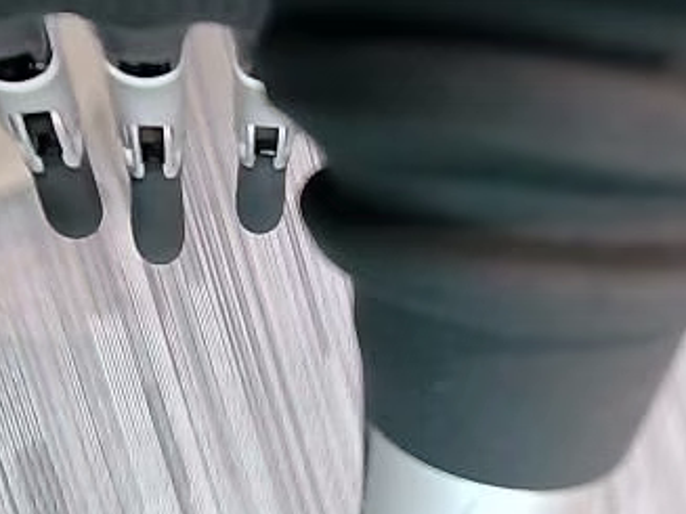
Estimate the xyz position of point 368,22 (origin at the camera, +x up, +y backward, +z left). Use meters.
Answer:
(0.029, -0.087, -0.002)

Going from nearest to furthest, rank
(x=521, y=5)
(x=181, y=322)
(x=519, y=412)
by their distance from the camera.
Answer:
(x=521, y=5), (x=519, y=412), (x=181, y=322)

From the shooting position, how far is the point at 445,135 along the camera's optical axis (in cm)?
8.5

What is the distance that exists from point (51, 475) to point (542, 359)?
0.524 meters

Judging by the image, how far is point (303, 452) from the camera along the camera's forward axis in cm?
65.0

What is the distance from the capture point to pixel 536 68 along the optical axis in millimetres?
83

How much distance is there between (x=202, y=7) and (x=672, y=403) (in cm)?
111.1

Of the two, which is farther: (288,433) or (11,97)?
(288,433)

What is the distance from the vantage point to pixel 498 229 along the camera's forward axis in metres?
0.092

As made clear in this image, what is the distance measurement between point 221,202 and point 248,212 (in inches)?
18.43

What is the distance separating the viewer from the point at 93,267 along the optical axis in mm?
565

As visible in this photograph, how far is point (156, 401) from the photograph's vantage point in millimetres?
573

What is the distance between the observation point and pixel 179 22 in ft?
0.342

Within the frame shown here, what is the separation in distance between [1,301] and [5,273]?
24mm

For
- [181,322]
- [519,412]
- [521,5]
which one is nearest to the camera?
[521,5]

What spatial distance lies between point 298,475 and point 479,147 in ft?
1.999

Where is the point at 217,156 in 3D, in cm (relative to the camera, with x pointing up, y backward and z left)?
(10.0, -66.1, 13.0)

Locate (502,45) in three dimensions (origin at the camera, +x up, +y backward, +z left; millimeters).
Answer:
(24, -83, -18)

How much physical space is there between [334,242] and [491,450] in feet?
0.144

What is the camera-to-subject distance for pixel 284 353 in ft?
2.167

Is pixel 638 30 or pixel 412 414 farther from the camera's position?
pixel 412 414

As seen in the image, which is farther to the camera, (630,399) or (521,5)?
(630,399)

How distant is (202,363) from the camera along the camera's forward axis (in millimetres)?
607
